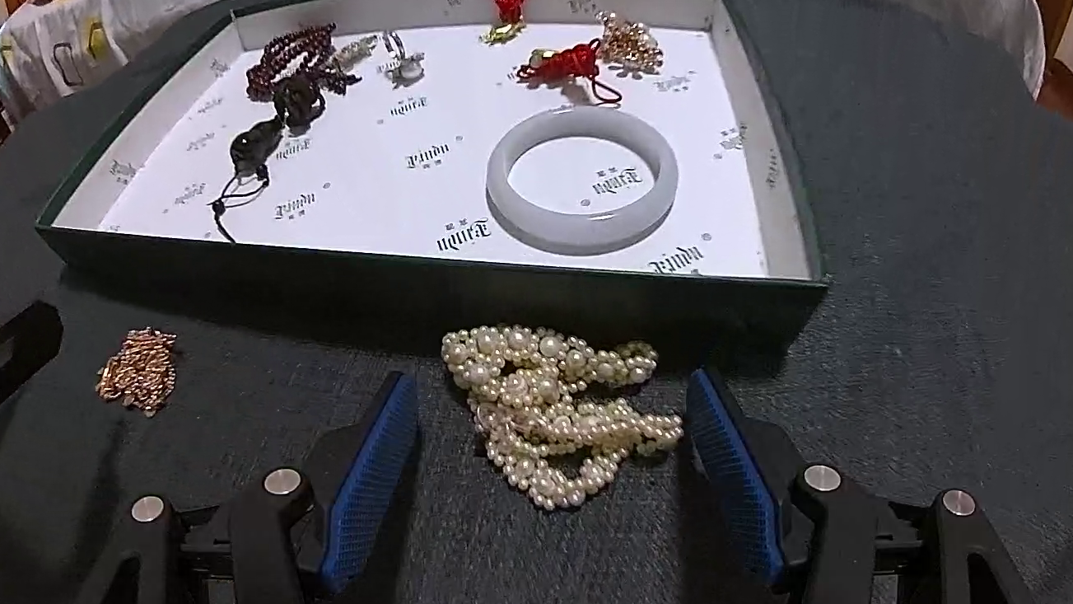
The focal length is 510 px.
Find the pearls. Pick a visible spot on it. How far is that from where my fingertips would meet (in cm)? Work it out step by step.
Where the fingertips would meet: at (556, 392), depth ≈ 12.9 cm
Pearls: at (559, 408), depth ≈ 11.9 cm
Forward = object depth - fingertip depth = 11.9 - 12.9 = -1.0 cm
Right of the fingertips ≈ 0.1 cm
Down from the fingertips ≈ 0.1 cm
Distance = √(forward² + right² + down²) = √((-1.0)² + 0.1² + 0.1²) = 1.0 cm
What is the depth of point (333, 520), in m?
0.067
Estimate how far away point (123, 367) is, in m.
0.133
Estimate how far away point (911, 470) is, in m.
0.107
